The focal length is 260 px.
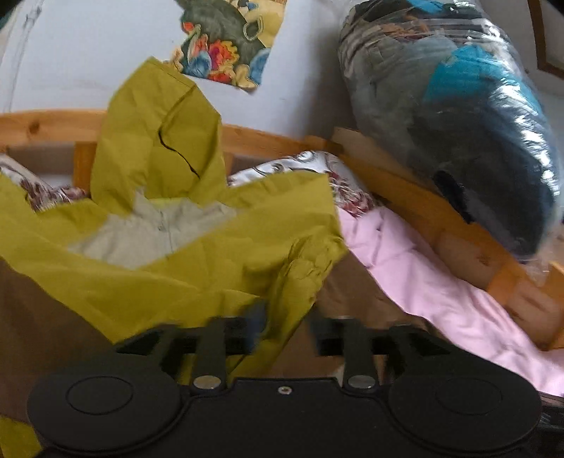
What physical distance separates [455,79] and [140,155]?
47.6 centimetres

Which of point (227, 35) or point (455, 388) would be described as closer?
point (455, 388)

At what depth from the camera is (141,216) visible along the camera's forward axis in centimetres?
29.3

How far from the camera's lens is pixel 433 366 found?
61 millimetres

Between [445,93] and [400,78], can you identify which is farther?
[400,78]

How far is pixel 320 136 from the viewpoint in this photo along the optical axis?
0.658 metres

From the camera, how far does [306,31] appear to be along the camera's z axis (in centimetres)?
47.3

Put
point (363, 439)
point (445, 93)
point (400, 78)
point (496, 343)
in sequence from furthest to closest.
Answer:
point (400, 78) > point (445, 93) > point (496, 343) > point (363, 439)

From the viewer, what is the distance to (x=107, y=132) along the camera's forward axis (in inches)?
11.06

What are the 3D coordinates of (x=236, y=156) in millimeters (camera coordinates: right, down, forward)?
(-93, -167, 482)

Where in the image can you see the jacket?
(169,254)

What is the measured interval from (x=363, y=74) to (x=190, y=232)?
1.387 feet

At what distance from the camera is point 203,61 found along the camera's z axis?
402 mm

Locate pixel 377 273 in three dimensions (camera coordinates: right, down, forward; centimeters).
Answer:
(13.2, 4.4, 35.9)

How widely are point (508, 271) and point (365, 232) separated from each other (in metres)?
0.279

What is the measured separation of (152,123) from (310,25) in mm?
453

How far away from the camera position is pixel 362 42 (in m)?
0.395

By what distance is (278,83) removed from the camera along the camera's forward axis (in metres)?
0.516
